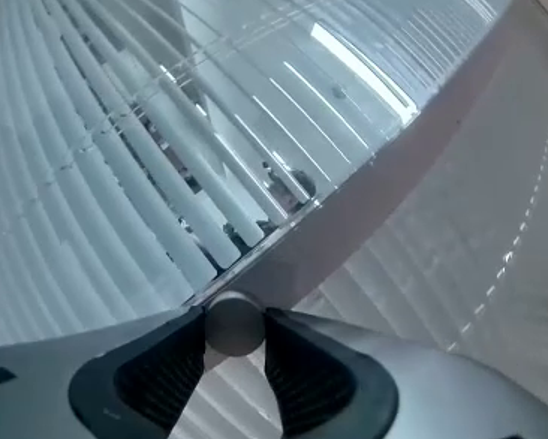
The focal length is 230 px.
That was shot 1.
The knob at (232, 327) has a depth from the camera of 10.8 cm.
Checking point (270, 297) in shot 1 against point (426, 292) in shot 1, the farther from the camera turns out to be point (426, 292) in shot 1.
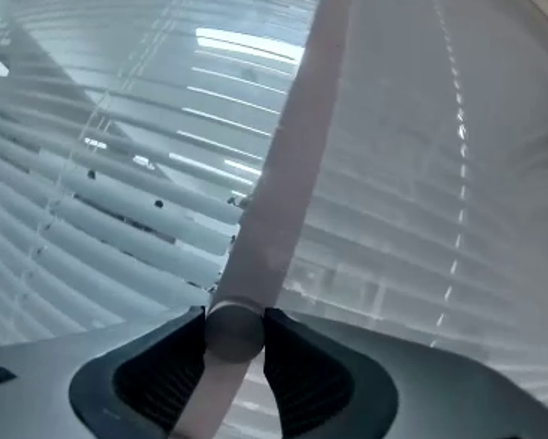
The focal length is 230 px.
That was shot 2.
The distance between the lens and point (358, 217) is 14.9 cm.
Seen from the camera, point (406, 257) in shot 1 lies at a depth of 13.2 cm.
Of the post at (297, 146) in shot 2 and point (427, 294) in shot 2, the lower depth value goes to the post at (297, 146) in shot 2.
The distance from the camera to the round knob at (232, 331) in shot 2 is 10.7 cm.
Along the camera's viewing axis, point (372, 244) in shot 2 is 14.8 cm out.
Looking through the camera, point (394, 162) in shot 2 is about 15.8 cm away.
